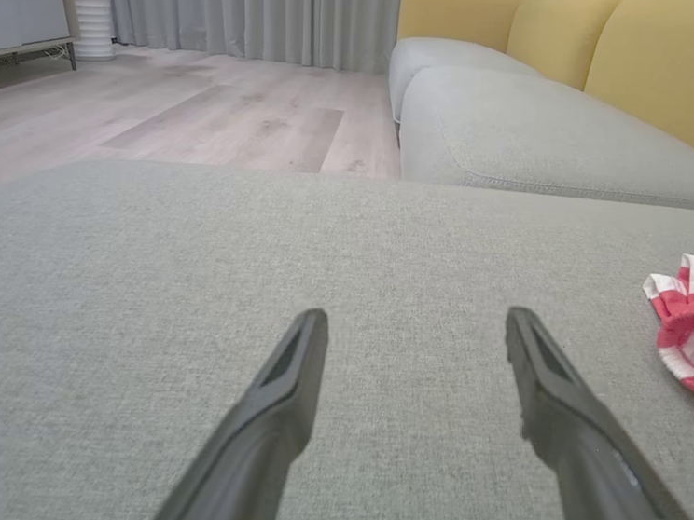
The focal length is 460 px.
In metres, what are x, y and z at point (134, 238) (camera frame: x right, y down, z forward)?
(-0.140, -0.014, 0.328)

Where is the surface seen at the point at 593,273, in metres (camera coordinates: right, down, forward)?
(0.170, 0.009, 0.294)

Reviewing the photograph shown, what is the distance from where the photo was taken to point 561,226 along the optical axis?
35.9 centimetres

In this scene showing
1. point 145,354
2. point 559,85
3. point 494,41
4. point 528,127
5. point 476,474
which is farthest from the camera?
point 494,41

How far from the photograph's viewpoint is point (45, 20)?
94.86 inches

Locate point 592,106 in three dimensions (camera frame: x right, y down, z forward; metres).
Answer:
(0.576, -0.364, 1.018)

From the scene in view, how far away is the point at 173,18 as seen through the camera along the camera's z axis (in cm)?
347.7

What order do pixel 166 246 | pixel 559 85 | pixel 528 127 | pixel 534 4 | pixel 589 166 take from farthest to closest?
pixel 534 4
pixel 559 85
pixel 528 127
pixel 589 166
pixel 166 246

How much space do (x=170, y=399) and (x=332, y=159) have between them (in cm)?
151.5

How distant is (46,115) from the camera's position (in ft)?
6.21

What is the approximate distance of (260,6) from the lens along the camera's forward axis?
133.82 inches

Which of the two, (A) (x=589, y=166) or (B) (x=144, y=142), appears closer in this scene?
(A) (x=589, y=166)

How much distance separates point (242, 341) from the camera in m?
0.24

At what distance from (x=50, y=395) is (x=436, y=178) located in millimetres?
624

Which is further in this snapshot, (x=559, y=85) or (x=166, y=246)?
(x=559, y=85)

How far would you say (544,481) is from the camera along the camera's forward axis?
0.17 meters

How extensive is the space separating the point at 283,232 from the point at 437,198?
15.0 centimetres

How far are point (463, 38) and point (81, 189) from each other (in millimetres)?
2606

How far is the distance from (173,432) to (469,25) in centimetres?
281.8

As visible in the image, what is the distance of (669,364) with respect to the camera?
209 millimetres

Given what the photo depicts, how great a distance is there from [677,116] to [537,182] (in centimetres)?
67.7

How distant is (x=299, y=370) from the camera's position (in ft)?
0.29

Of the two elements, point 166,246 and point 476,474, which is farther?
point 166,246
